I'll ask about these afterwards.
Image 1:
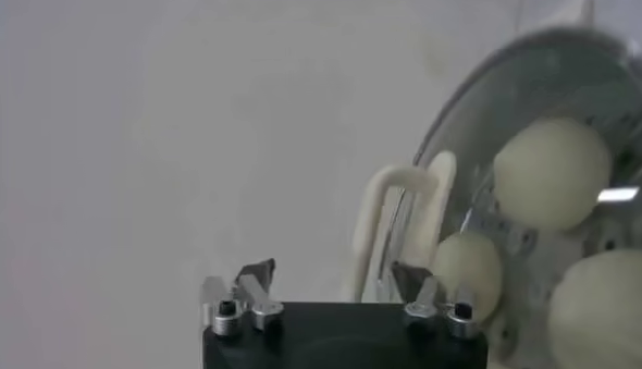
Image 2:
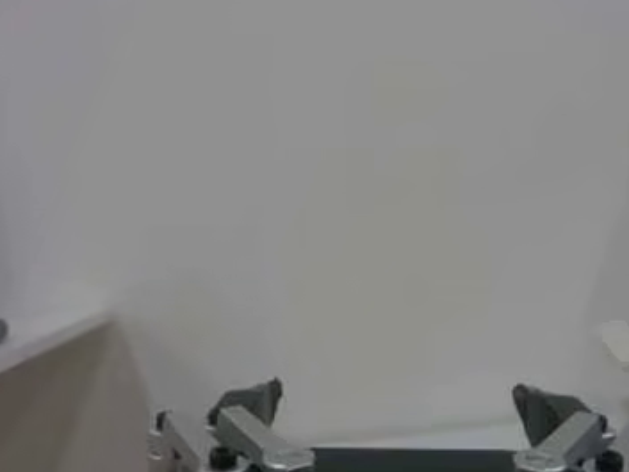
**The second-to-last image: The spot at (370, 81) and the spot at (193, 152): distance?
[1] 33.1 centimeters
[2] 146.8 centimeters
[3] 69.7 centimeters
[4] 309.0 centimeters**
1

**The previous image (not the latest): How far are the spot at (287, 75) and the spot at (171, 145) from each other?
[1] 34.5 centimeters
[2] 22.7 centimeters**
2

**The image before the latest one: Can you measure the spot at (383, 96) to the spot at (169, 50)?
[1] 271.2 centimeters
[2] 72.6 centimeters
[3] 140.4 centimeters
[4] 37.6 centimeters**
4

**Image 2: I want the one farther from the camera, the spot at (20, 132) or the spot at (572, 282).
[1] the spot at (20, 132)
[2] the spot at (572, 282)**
1

